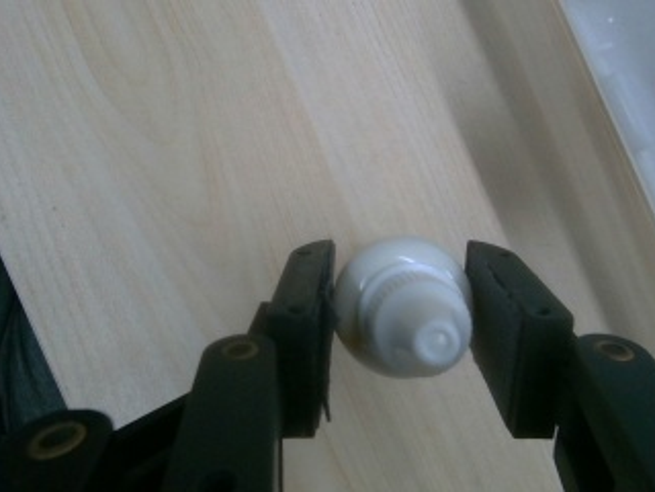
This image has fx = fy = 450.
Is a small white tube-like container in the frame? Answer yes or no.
yes
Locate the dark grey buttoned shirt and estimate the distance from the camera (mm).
There isn't a dark grey buttoned shirt in this view.
